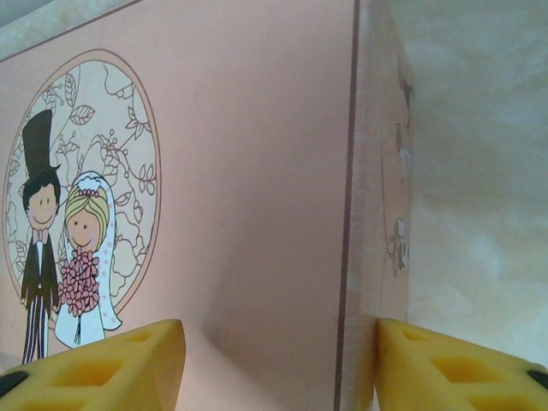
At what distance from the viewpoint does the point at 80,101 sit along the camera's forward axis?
0.456 ft

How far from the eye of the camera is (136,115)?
12.1 centimetres

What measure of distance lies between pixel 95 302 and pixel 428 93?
0.539 ft

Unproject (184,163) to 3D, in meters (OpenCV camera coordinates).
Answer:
(-0.029, -0.015, 0.108)

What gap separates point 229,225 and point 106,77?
85mm

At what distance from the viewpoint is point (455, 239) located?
14.2 centimetres

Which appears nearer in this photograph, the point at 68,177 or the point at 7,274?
the point at 68,177

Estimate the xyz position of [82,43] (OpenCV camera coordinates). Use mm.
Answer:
(-81, -70, 141)

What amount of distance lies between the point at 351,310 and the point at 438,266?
84 millimetres

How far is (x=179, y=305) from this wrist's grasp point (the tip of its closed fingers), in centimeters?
3.2

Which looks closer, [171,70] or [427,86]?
[171,70]

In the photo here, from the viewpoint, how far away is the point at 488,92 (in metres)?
0.140

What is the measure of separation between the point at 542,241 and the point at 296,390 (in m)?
0.112

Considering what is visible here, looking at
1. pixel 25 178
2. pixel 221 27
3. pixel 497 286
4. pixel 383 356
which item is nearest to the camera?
pixel 383 356

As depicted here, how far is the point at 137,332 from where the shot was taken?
0.081 meters

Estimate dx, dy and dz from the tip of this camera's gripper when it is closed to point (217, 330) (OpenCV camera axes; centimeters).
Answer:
(-1.7, -0.1, 0.3)

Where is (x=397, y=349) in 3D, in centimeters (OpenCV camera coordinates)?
(2.7, 3.1, 7.4)

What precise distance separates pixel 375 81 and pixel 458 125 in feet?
0.252

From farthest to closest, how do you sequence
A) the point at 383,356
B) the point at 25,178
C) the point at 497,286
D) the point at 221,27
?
the point at 25,178 > the point at 497,286 > the point at 221,27 > the point at 383,356

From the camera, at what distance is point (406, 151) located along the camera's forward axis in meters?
0.139

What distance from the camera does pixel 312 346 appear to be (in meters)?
0.082

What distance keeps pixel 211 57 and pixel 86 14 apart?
27.7cm

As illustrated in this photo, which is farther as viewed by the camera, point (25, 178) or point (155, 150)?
point (25, 178)

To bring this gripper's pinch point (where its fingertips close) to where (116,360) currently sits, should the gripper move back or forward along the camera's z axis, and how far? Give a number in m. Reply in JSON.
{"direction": "back", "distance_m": 0.023}

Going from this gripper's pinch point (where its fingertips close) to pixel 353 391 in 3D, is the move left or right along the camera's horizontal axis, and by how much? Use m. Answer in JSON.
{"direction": "right", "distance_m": 0.018}

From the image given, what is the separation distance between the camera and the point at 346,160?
0.082 metres

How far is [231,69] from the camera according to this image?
0.333 feet
